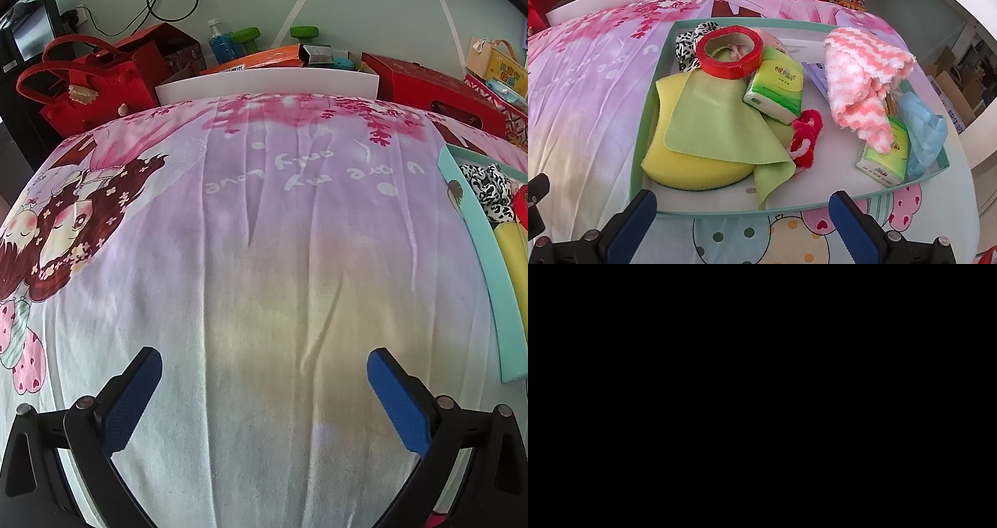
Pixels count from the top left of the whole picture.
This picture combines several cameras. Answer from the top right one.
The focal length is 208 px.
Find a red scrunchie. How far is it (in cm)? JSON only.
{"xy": [806, 137], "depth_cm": 15.3}
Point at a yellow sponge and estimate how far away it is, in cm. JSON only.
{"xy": [687, 166], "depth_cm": 12.9}
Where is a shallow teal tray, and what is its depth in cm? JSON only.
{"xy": [638, 142], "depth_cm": 13.6}
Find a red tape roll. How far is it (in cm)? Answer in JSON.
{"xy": [729, 51], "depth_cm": 18.4}
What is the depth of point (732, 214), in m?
0.127
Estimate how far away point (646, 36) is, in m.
0.258
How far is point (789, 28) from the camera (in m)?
0.253
